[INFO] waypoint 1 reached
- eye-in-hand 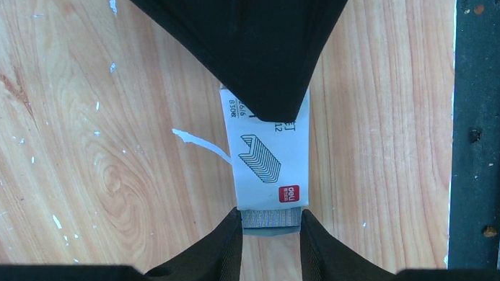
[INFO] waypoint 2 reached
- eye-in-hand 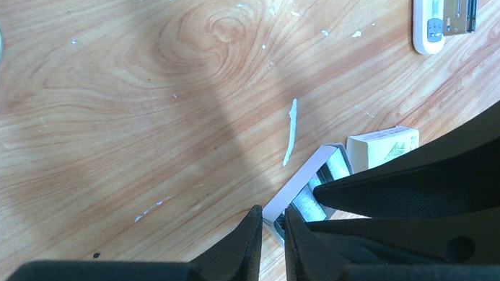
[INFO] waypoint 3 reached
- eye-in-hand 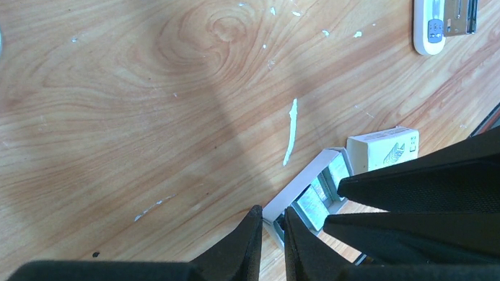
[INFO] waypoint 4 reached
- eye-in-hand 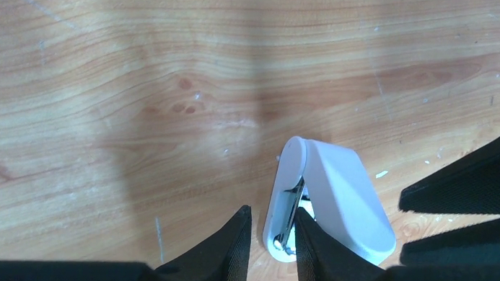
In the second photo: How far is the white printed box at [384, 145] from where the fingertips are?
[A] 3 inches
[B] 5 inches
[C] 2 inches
[A]

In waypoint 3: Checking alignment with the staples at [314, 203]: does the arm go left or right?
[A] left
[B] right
[B]

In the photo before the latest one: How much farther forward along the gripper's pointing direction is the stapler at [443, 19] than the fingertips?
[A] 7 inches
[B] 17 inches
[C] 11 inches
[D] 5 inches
[D]

